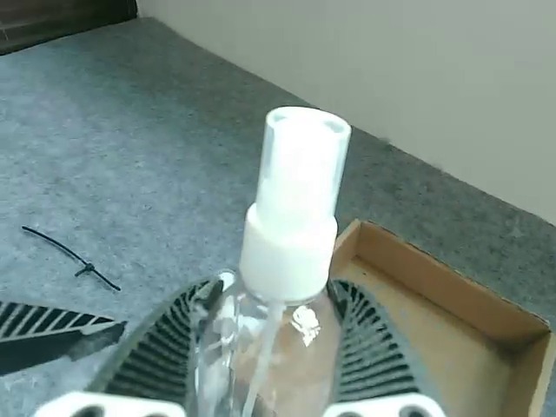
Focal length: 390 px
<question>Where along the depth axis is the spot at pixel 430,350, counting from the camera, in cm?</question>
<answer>28.2 centimeters</answer>
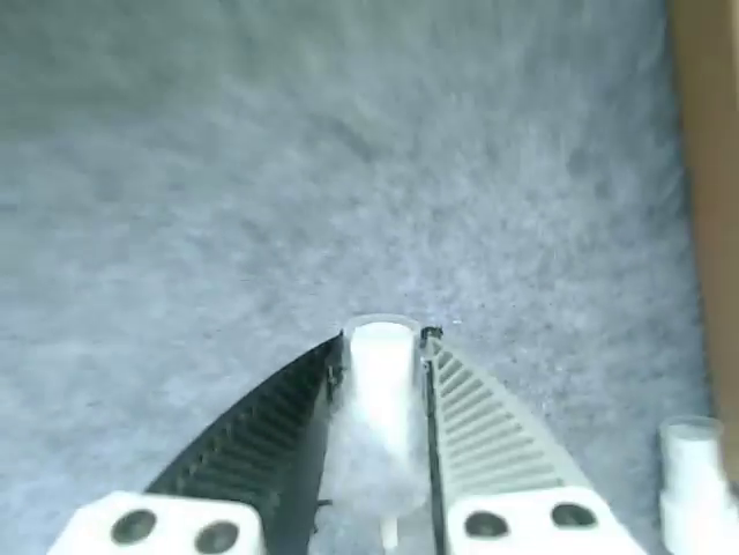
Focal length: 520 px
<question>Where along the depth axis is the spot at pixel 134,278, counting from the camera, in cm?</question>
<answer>19.7 centimeters</answer>
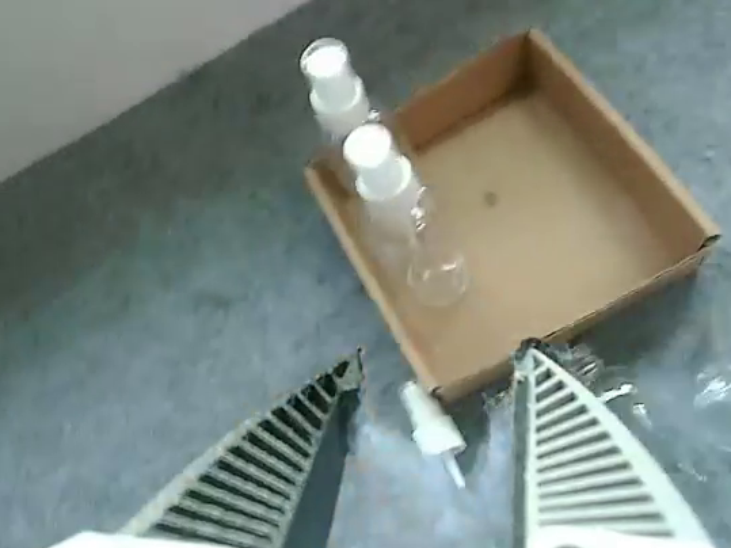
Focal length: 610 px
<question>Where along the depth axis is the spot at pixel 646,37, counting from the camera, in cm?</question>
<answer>36.2 centimeters</answer>
